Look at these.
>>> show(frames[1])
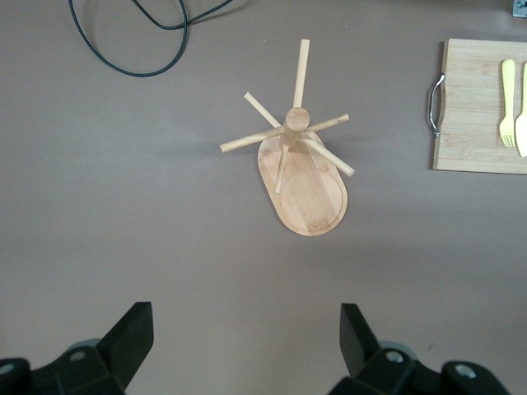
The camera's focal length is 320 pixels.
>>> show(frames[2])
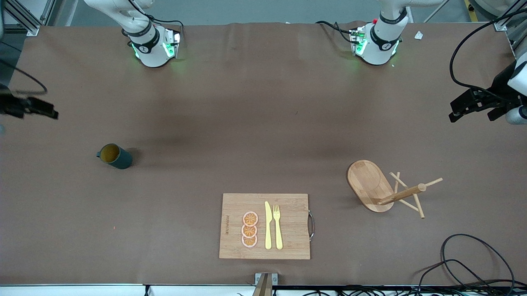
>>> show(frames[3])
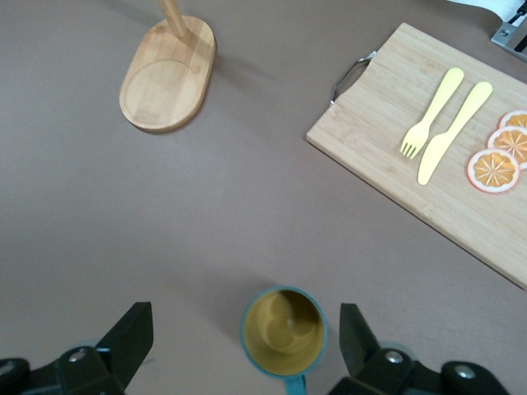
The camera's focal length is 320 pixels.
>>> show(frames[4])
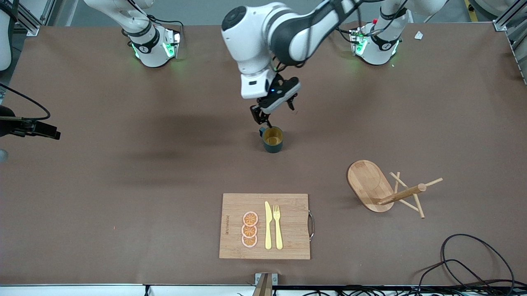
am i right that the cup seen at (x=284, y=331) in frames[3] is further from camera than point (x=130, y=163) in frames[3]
No
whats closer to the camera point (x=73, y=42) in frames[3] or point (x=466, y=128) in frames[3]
Point (x=466, y=128) in frames[3]
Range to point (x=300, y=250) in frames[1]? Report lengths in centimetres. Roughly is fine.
63 cm
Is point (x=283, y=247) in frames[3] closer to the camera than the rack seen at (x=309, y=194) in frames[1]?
Yes
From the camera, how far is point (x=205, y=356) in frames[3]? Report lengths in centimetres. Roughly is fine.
39 cm
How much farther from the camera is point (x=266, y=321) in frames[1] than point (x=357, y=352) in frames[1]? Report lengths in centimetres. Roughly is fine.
52 cm
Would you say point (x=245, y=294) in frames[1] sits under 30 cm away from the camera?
No
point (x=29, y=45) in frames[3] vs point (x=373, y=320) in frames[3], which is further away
Point (x=29, y=45) in frames[3]
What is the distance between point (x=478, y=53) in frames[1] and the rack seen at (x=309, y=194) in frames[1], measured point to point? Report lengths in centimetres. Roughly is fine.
40 cm
